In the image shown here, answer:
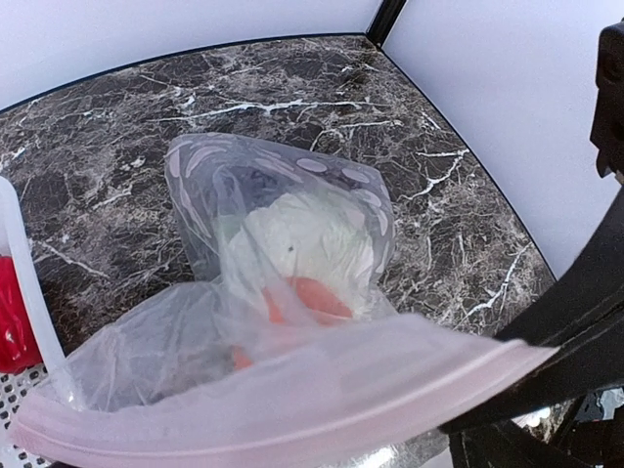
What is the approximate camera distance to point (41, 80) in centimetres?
31.3

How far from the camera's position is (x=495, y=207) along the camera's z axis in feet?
1.45

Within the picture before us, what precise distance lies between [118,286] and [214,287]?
87 mm

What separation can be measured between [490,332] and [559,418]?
184 millimetres

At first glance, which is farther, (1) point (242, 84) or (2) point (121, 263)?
(1) point (242, 84)

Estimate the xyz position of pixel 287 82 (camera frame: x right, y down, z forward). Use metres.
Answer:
(-0.033, -0.207, 0.427)

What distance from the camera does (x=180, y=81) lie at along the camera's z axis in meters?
0.38

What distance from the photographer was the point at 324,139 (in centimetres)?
39.5

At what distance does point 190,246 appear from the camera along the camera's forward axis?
0.28m

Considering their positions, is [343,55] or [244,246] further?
[343,55]

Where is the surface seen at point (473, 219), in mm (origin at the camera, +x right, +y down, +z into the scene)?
(217, -20, 414)

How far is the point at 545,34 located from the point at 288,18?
0.41m

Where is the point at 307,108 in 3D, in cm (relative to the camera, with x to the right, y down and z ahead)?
(-0.5, -16.1, 41.3)

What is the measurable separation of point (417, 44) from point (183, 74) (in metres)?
0.44

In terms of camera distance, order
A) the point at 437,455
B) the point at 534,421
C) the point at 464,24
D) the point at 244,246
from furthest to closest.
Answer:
the point at 464,24
the point at 534,421
the point at 437,455
the point at 244,246

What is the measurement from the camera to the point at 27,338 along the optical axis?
0.17 m

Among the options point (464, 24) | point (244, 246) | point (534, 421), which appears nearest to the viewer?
point (244, 246)

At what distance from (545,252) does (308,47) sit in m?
0.53

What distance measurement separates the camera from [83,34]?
1.001ft

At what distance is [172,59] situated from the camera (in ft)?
1.28

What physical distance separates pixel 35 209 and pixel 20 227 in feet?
0.46

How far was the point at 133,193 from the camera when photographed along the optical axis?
0.30m
